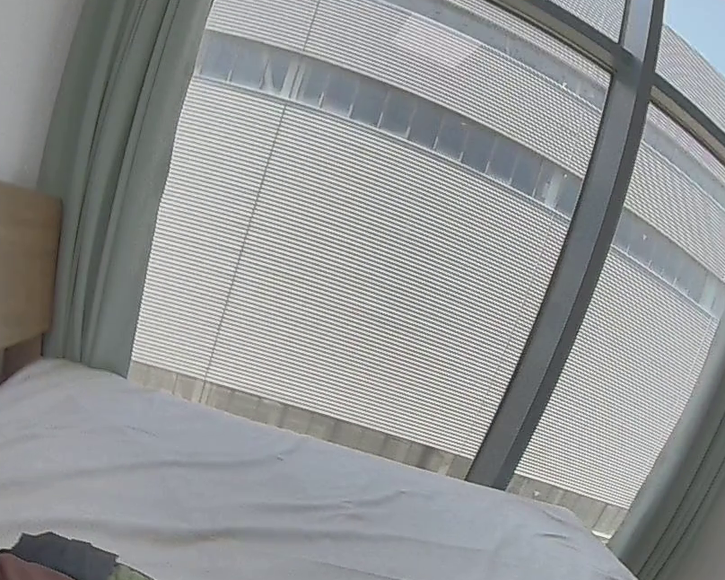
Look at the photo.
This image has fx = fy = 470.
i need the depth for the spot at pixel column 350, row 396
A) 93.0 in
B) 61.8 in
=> B
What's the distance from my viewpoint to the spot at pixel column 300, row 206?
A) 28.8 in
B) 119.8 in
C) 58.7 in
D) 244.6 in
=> C
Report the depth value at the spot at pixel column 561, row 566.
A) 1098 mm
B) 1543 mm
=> A
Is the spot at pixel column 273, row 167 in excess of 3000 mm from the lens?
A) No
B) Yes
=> A
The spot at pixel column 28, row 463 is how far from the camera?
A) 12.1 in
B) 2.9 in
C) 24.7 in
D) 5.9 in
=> C
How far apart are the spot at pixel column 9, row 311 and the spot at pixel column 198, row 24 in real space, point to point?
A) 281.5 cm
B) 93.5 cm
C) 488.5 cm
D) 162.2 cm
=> B
